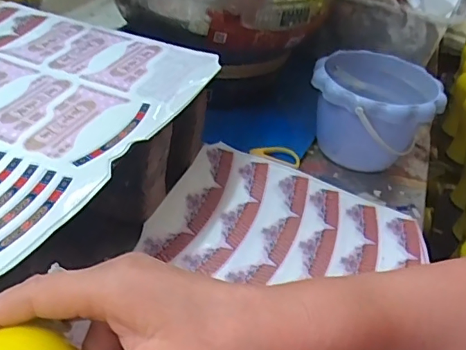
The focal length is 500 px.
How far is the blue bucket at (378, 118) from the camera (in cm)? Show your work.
Opposite edges: (316, 106), (446, 106)
Real size: about 17.1 cm
Size in the image = 446 - 316 = 130 px
Distance = focal length * real size / size in the image = 500 * 17.1 / 130 = 65.8 cm
